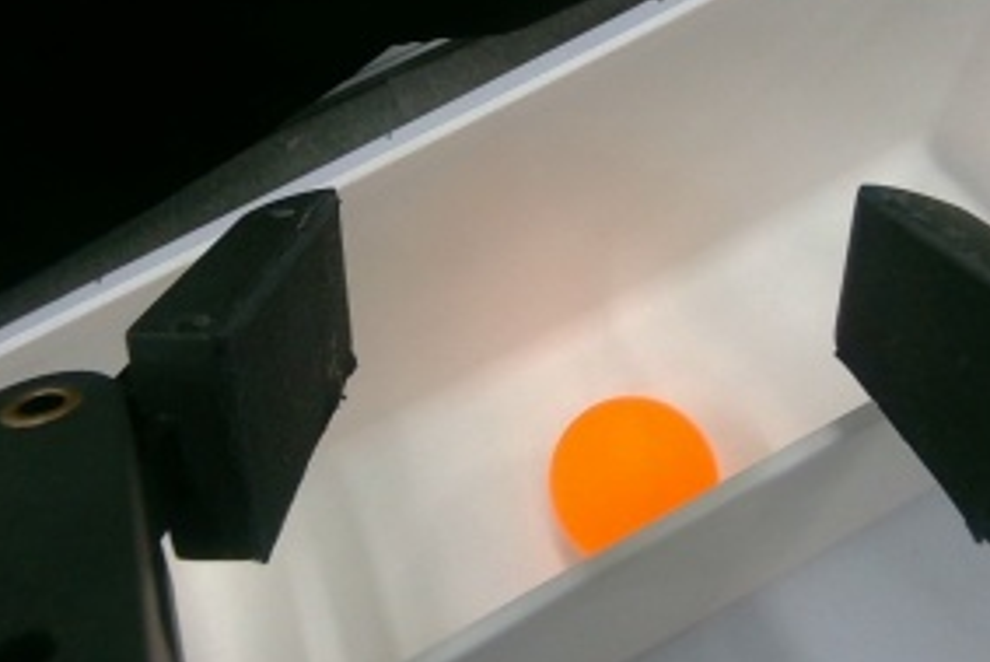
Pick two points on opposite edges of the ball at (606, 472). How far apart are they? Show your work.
Real span ≈ 4.3 cm
Edges: (553, 503), (690, 425)
Span in pixels = sqrt((690 - 553)^2 + (503 - 425)^2) = 158 px
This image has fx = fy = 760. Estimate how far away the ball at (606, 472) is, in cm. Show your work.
Distance = focal length * real span / span in pixels = 760 * 4.3 / 158 = 20.7 cm
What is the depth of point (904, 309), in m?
0.092
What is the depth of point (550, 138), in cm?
17.9
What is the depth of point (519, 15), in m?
1.136
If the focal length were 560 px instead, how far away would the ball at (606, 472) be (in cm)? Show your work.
Distance = focal length * real span / span in pixels = 560 * 4.3 / 158 = 15.2 cm
